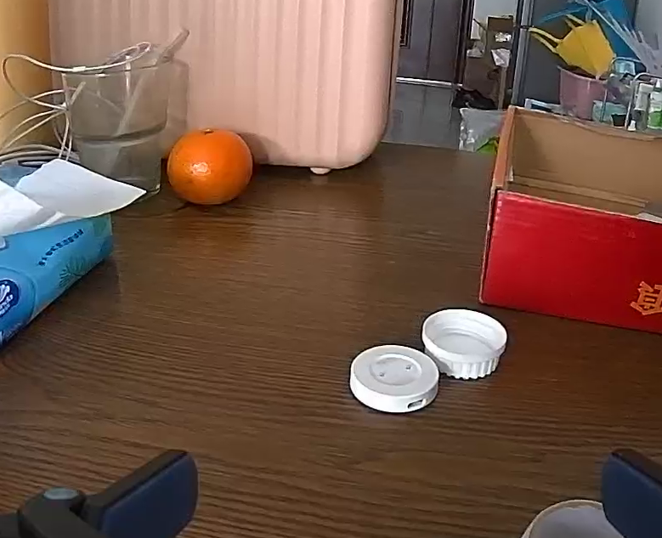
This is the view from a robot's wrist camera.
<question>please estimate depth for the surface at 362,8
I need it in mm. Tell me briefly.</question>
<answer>Around 453 mm.</answer>
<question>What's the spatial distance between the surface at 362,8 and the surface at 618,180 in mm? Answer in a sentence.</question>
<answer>My estimate is 259 mm.</answer>
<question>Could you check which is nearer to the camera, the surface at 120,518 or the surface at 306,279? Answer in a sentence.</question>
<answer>The surface at 120,518 is closer.</answer>
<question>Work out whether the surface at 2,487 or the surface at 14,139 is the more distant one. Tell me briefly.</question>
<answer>The surface at 14,139, I'd say.</answer>
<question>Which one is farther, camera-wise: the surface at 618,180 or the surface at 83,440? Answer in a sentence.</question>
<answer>The surface at 618,180 is further away.</answer>
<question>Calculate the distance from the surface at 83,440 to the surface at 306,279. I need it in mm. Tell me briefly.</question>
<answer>~169 mm</answer>
